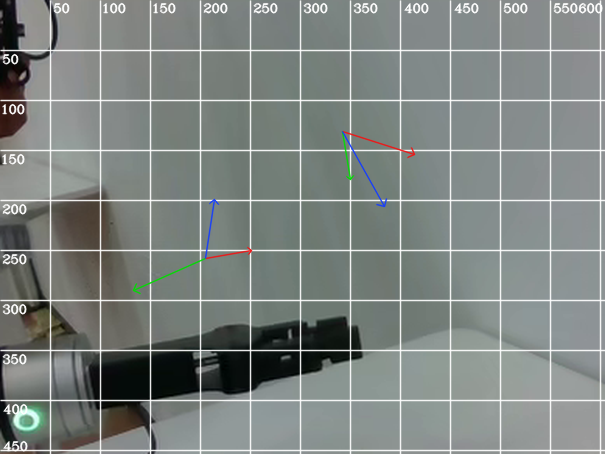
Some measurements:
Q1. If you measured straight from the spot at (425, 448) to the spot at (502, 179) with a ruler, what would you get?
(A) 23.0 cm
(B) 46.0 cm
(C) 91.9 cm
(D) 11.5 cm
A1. A

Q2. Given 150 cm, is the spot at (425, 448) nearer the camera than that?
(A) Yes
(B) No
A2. A

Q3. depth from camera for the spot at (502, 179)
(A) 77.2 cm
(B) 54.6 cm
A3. A

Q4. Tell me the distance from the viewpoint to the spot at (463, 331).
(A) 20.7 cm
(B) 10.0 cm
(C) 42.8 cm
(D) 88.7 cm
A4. D

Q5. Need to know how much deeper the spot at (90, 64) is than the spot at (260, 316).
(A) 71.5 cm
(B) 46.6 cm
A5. B

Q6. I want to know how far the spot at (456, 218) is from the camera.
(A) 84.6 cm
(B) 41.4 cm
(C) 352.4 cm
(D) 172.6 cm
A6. A

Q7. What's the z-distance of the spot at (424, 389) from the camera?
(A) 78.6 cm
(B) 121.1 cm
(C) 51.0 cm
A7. A

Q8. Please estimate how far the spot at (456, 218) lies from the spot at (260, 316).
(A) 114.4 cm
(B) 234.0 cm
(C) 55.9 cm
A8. C

